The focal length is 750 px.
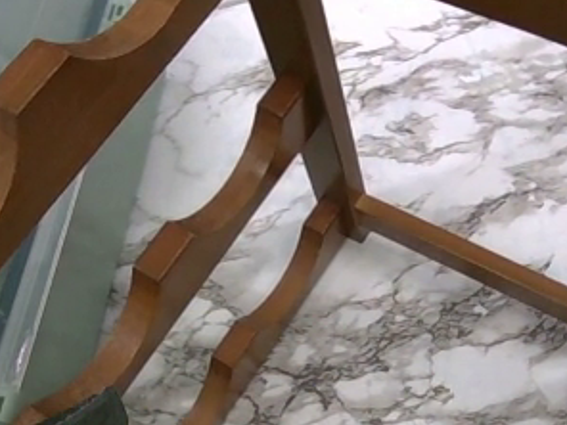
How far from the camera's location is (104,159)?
0.499 metres

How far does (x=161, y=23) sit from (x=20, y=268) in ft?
0.550

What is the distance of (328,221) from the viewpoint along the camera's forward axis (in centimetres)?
45.2

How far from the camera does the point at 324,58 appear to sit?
1.163 feet

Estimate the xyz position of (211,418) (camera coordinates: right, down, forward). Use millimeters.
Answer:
(-41, 118, 427)

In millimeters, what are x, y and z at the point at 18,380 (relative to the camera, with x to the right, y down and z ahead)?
(-123, 79, 359)

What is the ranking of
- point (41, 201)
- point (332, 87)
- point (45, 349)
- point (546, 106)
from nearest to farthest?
1. point (41, 201)
2. point (332, 87)
3. point (45, 349)
4. point (546, 106)

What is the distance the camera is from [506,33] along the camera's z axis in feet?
1.815

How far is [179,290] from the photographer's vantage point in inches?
13.09

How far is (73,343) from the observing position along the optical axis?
44.8 cm

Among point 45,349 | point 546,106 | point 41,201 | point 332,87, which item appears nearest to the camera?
point 41,201

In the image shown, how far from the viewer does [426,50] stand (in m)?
0.560

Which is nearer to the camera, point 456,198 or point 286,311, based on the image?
point 286,311

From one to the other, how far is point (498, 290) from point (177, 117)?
277mm

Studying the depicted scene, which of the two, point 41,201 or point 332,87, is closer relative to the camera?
point 41,201

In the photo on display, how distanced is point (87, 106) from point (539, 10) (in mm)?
146

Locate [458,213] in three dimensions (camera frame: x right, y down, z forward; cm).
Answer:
(11.4, 0.0, 48.2)

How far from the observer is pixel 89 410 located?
135 millimetres

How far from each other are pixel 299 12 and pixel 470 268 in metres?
0.178

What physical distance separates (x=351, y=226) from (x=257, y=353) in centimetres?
9.8

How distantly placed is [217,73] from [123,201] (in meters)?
0.129

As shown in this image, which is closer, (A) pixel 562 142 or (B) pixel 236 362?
(B) pixel 236 362

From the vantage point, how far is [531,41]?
0.544 m
